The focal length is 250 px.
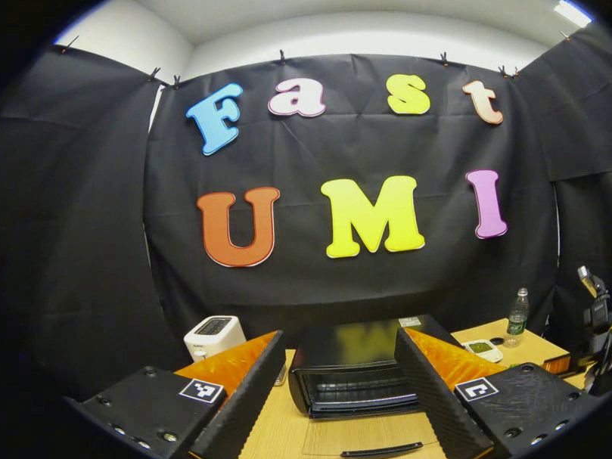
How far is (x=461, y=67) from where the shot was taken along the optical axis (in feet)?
2.225

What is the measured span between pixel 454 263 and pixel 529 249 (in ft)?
1.234

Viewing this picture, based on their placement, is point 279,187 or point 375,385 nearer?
point 375,385

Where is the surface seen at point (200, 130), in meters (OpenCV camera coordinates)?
(-0.428, -0.432, 0.807)

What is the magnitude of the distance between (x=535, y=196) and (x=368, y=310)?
84.6cm

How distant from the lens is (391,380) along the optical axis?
412mm

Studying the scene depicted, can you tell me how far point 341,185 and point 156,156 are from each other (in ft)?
2.388

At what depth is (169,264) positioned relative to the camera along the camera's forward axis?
0.772 metres

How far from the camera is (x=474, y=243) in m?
0.664

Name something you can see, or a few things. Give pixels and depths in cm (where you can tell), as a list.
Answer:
- oven (357, 367): 32.7 cm
- glass door (376, 441)

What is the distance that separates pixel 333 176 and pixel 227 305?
0.597m

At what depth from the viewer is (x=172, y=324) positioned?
0.766m

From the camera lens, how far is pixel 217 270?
2.480ft

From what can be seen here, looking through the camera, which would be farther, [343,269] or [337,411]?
[343,269]

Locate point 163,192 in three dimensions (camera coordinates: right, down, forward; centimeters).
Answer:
(-53.2, -15.2, 77.3)

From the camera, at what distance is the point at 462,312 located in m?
0.671

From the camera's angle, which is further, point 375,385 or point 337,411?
point 375,385

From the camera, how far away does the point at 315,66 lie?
76.9cm
